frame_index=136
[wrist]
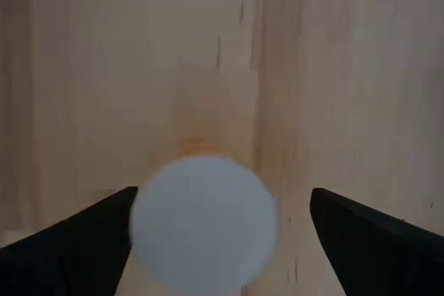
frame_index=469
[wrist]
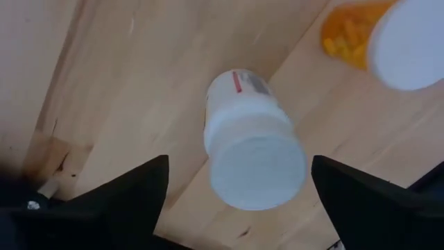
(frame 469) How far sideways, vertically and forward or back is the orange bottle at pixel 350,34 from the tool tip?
The gripper-frame move from the fingertips to the orange bottle at pixel 350,34 is 6.1 cm right, 6.2 cm up and 3.8 cm forward.
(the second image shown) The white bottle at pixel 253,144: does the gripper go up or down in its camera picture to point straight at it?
The gripper, to aim squarely at the white bottle at pixel 253,144, must move in the image up.
